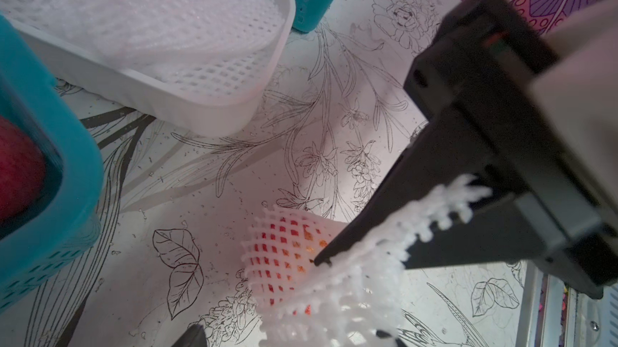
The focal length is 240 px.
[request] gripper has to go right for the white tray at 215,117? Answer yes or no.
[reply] no
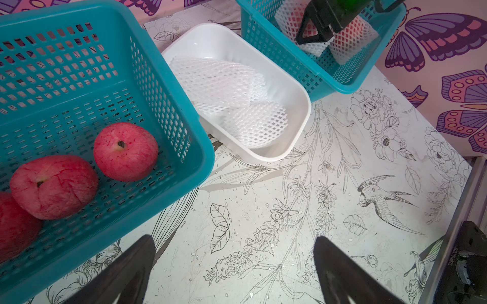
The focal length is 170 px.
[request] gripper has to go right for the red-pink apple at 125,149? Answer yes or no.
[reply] no
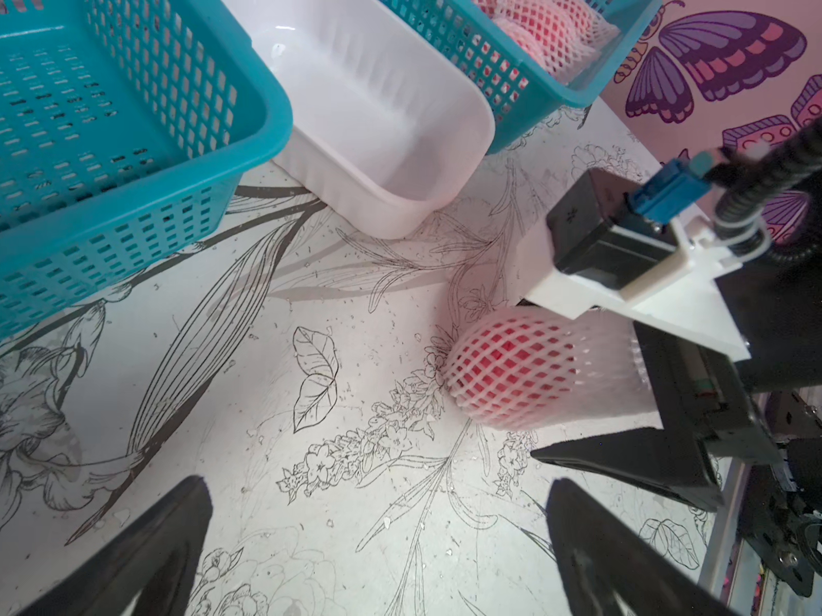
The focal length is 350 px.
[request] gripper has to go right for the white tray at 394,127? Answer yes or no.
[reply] yes
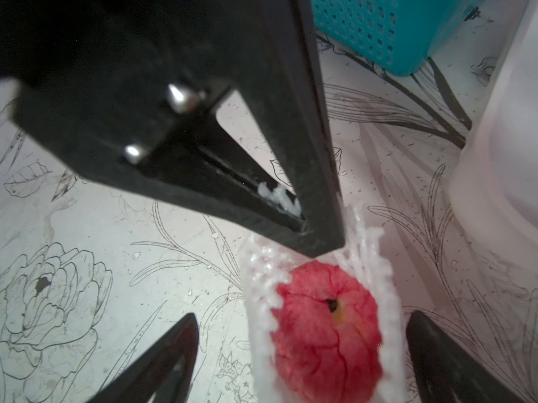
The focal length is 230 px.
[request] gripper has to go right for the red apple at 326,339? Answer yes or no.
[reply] yes
